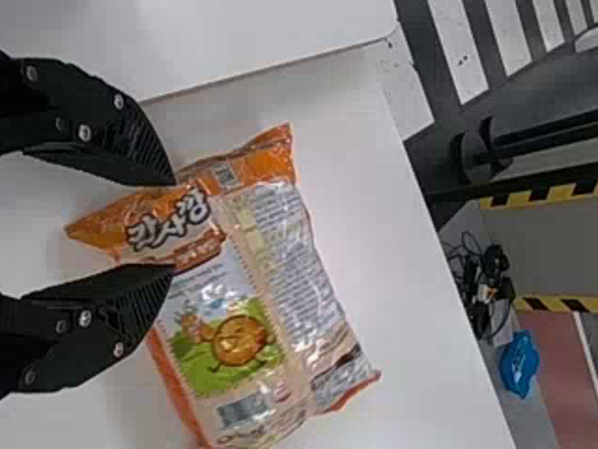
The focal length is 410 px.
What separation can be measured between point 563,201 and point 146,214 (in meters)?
2.079

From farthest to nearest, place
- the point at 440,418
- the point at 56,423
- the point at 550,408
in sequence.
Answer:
the point at 550,408
the point at 440,418
the point at 56,423

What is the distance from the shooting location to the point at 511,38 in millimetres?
2720

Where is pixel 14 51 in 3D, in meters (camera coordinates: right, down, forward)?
(-0.160, -0.097, 0.225)

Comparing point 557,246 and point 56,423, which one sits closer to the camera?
point 56,423

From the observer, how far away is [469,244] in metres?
2.054

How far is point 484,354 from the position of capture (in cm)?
200.4

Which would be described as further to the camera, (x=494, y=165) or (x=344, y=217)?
(x=494, y=165)

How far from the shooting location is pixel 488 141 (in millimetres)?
2287

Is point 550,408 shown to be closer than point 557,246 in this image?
No

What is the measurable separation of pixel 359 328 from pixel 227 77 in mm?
286

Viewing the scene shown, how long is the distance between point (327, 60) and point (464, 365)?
1.455ft

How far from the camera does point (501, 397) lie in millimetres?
2105

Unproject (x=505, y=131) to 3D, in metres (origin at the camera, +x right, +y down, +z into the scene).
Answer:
(1.264, -0.568, 2.470)

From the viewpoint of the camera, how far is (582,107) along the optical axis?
367.1 cm

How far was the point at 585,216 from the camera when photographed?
1.822 m

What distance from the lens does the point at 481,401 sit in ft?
1.913

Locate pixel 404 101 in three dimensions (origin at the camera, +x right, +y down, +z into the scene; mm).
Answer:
(471, -548, 1809)

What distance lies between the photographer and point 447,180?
1987 mm

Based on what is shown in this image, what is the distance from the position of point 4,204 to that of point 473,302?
2.033 metres

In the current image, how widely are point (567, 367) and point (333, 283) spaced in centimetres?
304.6

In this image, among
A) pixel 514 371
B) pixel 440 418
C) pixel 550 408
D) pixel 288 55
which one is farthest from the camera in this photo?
pixel 550 408

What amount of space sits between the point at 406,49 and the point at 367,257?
1.698 m
